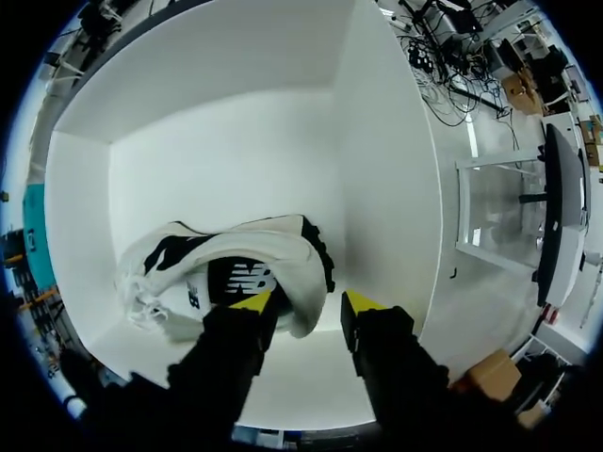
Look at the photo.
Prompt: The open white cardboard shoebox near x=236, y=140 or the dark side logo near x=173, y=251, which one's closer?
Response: dark side logo

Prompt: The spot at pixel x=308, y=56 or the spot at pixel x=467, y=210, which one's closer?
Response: spot at pixel x=308, y=56

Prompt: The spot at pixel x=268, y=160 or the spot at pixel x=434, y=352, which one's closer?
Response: spot at pixel x=268, y=160

